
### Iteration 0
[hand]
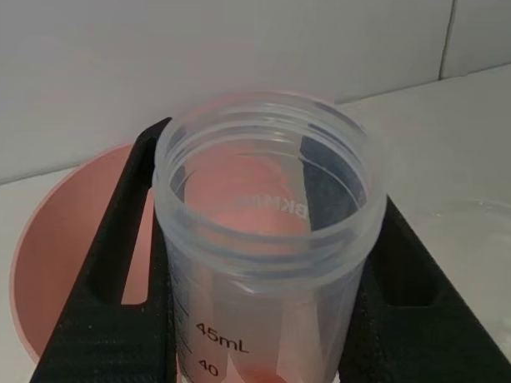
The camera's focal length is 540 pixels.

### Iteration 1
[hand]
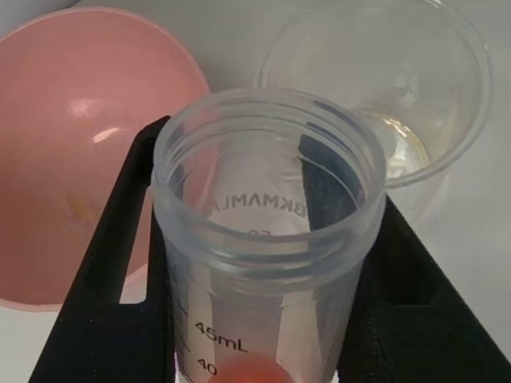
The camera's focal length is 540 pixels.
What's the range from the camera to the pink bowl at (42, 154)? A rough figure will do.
around 30 cm
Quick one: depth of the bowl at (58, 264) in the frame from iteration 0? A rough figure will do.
around 29 cm
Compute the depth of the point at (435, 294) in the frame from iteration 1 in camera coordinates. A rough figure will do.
around 8 cm
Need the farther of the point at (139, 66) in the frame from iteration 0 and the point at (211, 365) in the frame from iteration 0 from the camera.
the point at (139, 66) in the frame from iteration 0
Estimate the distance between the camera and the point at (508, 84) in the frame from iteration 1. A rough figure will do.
around 30 cm
